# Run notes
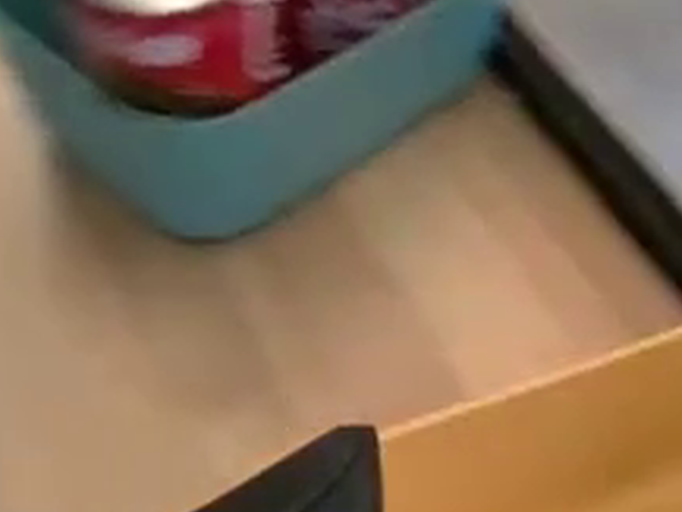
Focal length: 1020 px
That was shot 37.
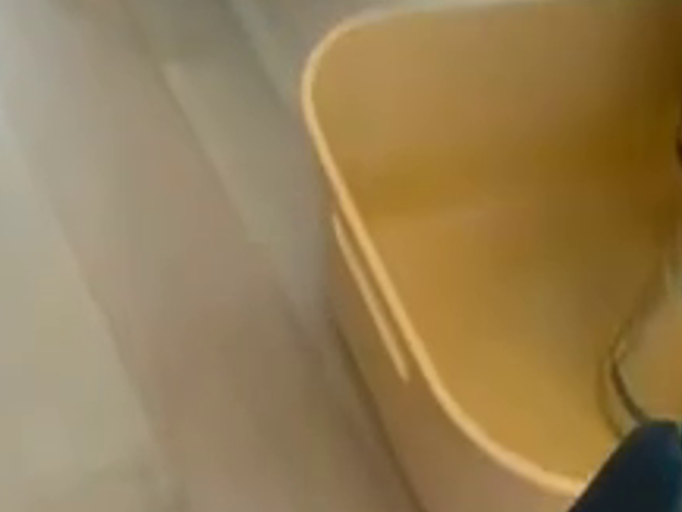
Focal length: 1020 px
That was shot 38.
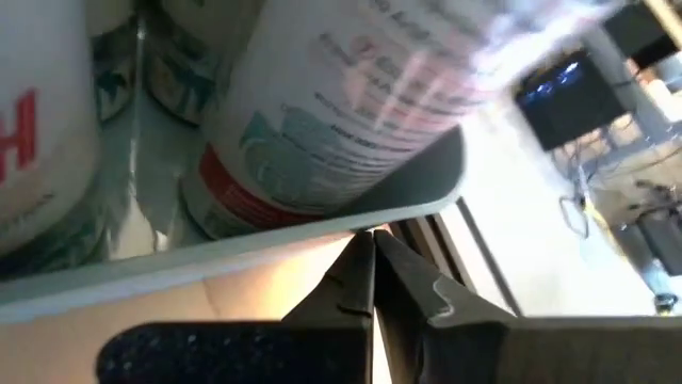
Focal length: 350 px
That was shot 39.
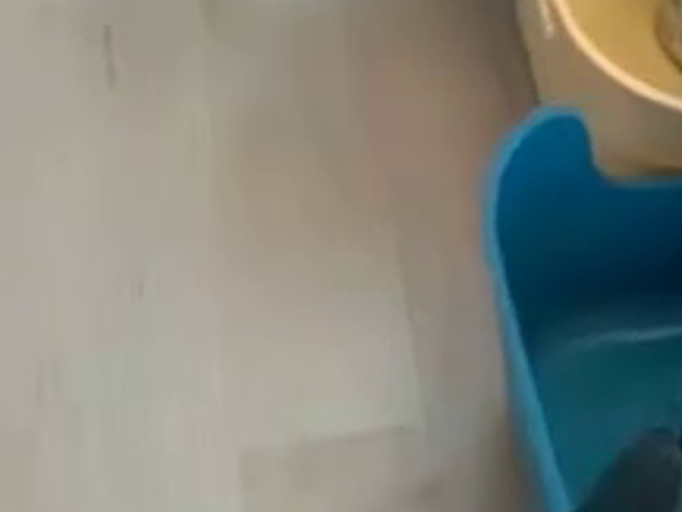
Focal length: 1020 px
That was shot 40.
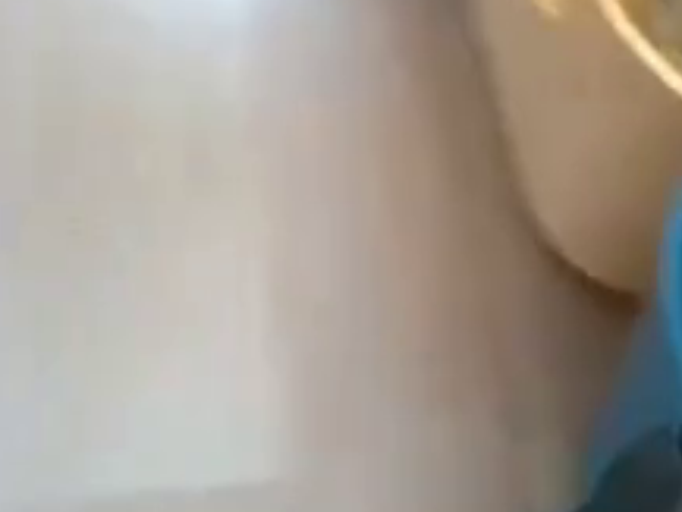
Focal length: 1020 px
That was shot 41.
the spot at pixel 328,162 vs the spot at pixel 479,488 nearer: The spot at pixel 479,488.
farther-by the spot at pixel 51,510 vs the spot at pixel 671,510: 11.4 centimeters.
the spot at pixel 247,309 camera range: 22.0 centimeters.
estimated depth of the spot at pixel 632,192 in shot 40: 24.4 centimeters.
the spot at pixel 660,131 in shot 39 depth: 207.1 centimeters.
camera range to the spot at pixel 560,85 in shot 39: 222.2 centimeters.
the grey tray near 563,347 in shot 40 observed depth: 27.3 centimeters.
